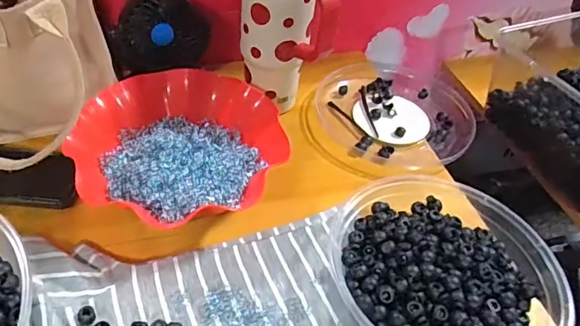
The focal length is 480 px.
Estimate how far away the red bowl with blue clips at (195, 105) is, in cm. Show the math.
Opposite edges: (63, 153), (275, 105)
True size ≈ 24.2 cm
Apparent size = √((275 − 63)² + (153 − 105)²) = 217 px
Distance = focal length × true size ÷ apparent size = 480 × 24.2 ÷ 217 = 53.5 cm
